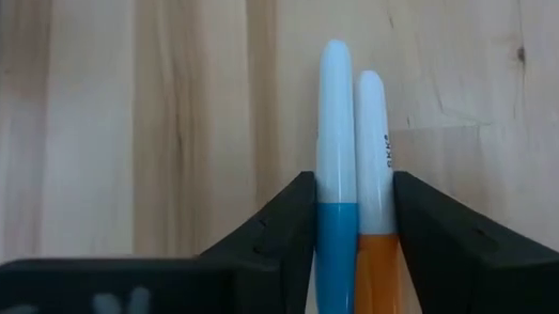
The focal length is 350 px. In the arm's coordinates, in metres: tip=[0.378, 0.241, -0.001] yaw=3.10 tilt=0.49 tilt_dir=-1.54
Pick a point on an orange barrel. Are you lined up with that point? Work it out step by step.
Orange barrel: pixel (372, 143)
Spot straight below the gripper: (354, 183)
Gap right in the picture ≈ 0.006 m
Gap up in the picture ≈ 0.011 m
Picture right, in the arm's axes = (cos(yaw), sin(yaw)) = (cos(3.10), sin(3.10)) = (-0.999, 0.042)
Picture up, in the arm's axes = (-sin(yaw), cos(yaw)) = (-0.042, -0.999)
Move = gap right × picture right + gap up × picture up = 0.006 × (-0.999, 0.042) + 0.011 × (-0.042, -0.999) = (-0.006, -0.011) m
Goal = tip + move = (0.378, 0.241) + (-0.006, -0.011) = (0.372, 0.230) m
Distance to move = √((-0.006)² + (-0.011)²) = 0.013 m
Lined up (within 0.02 m)? 0.013 < 0.02, so yes
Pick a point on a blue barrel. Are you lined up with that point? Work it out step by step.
Blue barrel: pixel (336, 132)
Spot straight below the gripper: (354, 183)
Gap right in the picture ≈ -0.006 m
Gap up in the picture ≈ 0.015 m
Picture right, in the arm's axes = (cos(yaw), sin(yaw)) = (cos(3.10), sin(3.10)) = (-0.999, 0.042)
Picture up, in the arm's axes = (-sin(yaw), cos(yaw)) = (-0.042, -0.999)
Move = gap right × picture right + gap up × picture up = -0.006 × (-0.999, 0.042) + 0.015 × (-0.042, -0.999) = (0.005, -0.015) m
Goal = tip + move = (0.378, 0.241) + (0.005, -0.015) = (0.383, 0.226) m
Distance to move = √(0.005² + (-0.015)²) = 0.016 m
Lined up (within 0.02 m)? 0.016 < 0.02, so yes
